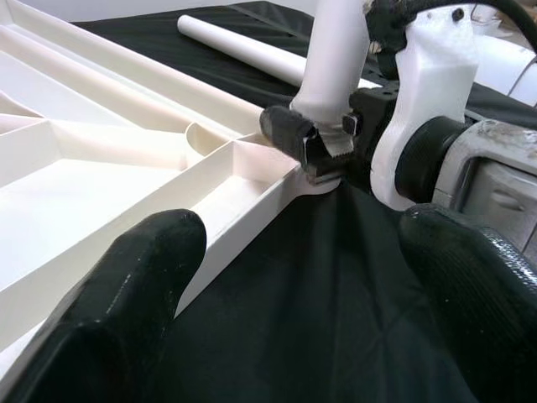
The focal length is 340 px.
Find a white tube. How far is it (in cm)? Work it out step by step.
Position in the image: (341, 73)
Endpoints: (308, 52), (363, 67)
Size in pixels = sqrt((363 - 308)^2 + (67 - 52)^2) = 57 px
Actual size: about 4.3 cm
Distance = focal length * actual size / size in pixels = 340 * 4.3 / 57 = 25.6 cm
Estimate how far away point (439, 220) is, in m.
0.084
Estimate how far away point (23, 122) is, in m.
0.227
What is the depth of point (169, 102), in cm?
29.8
